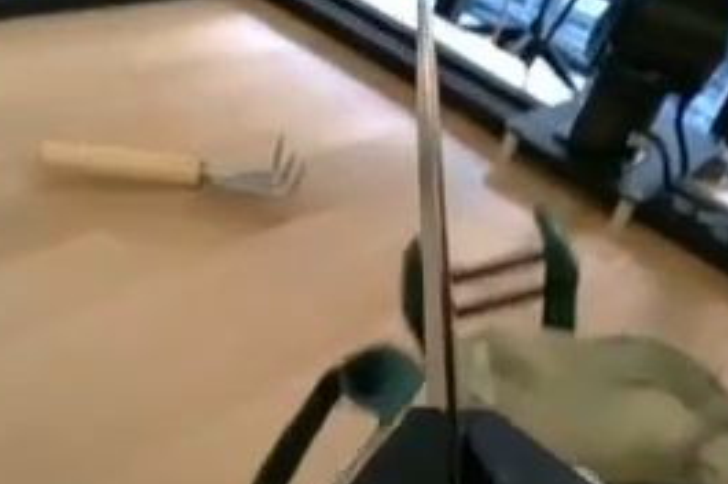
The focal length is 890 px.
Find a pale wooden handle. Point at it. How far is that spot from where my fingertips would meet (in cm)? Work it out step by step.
Where the fingertips would meet: pixel (448, 448), depth ≈ 11.0 cm
Pale wooden handle: pixel (103, 160), depth ≈ 52.1 cm
Forward = object depth - fingertip depth = 52.1 - 11.0 = 41.1 cm
Right of the fingertips ≈ -16.4 cm
Down from the fingertips ≈ -9.7 cm
Distance = √(forward² + right² + down²) = √(41.1² + (-16.4)² + (-9.7)²) = 45.3 cm
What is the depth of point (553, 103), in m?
0.79
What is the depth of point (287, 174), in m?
0.60
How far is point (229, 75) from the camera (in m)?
0.70
